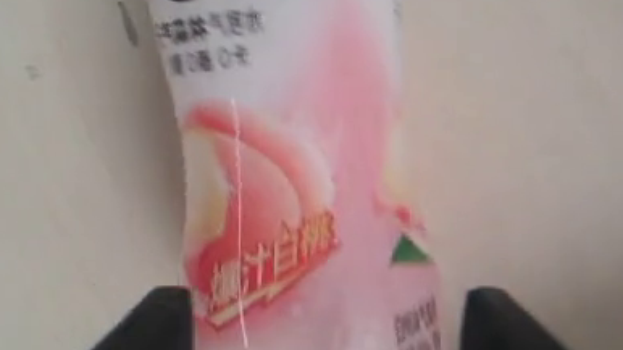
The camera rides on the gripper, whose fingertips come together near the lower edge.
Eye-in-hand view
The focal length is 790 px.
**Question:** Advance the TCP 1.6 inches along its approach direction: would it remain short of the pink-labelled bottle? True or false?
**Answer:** true

